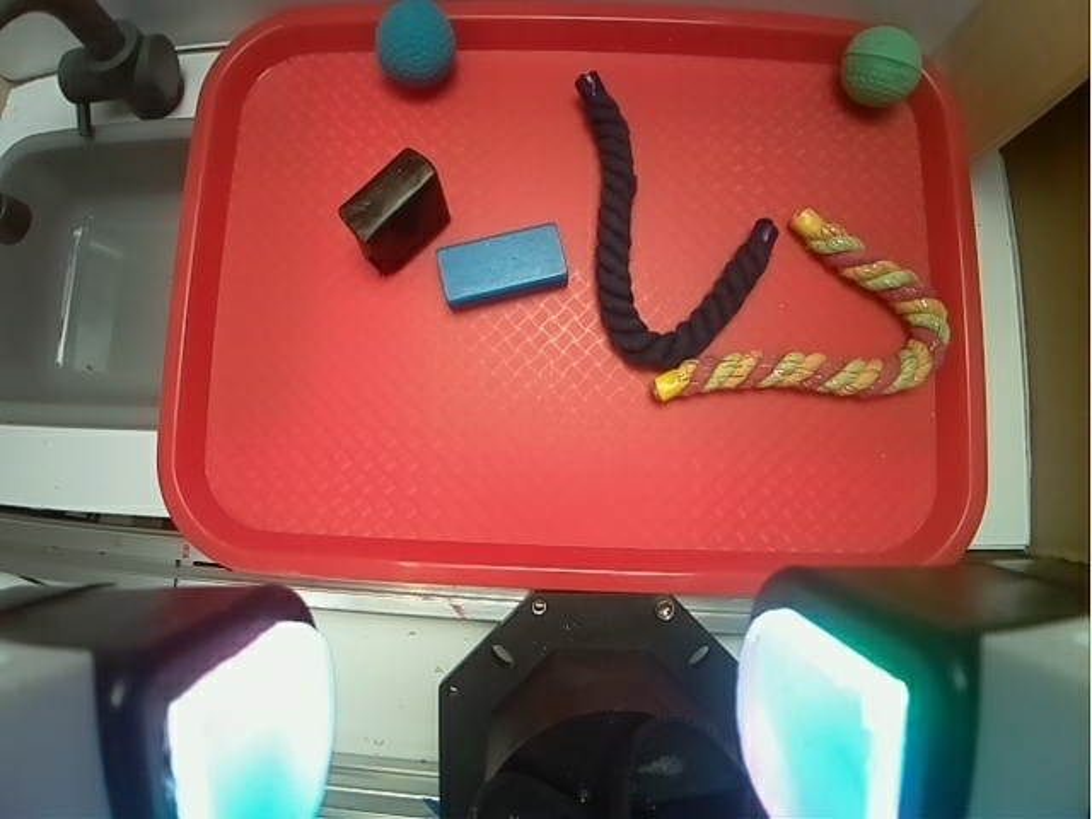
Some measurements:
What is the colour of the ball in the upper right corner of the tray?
The ball in the upper right corner is green.
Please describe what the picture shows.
The picture shows a red tray beside a grey sink, holding two balls, two pieces of rope, a blue block and a dark block, with parts of a gripper visible at the bottom edge.
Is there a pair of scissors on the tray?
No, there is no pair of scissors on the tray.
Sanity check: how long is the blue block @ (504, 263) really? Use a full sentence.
The span of the blue block @ (504, 263) along its longest direction is 6.3 centimeters.
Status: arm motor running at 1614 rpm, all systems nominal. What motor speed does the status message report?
1614 rpm.
